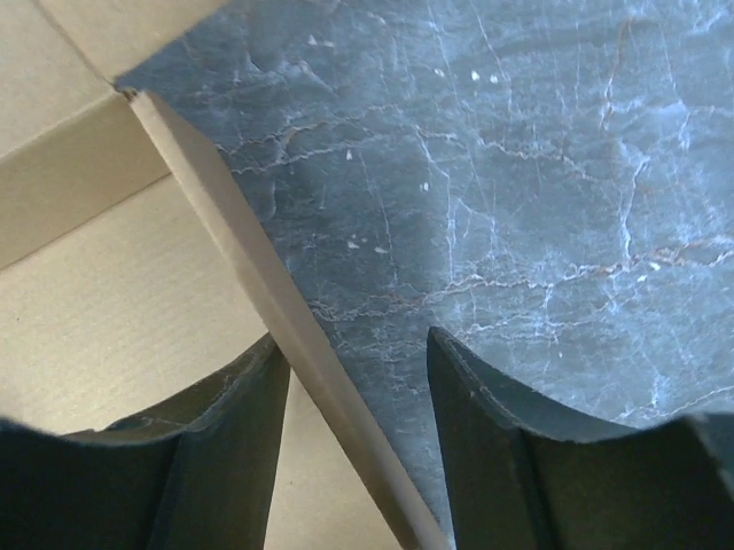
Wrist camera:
From this vantage point, how far off is the spot at pixel (563, 38)? In centimeters, please. 17
Which of the spot at pixel (356, 481) and the spot at pixel (494, 494) is the camera farther from? spot at pixel (356, 481)
Give me the depth of the spot at pixel (593, 197). In centimeters, please. 17
What is the true 3D distance from the spot at pixel (666, 44) to the spot at pixel (593, 197)? In centimeters, please. 6
Estimate how far from the lens the spot at pixel (645, 57) is. In centimeters, please. 17
Give me the range from the camera to the spot at pixel (666, 44). In centimeters, please. 17
From where this photo was taken, how far away is the spot at pixel (504, 101)? In centimeters, please. 17
Give the 3D distance separating the spot at pixel (504, 101) and the spot at pixel (494, 494). In centimeters, please. 14
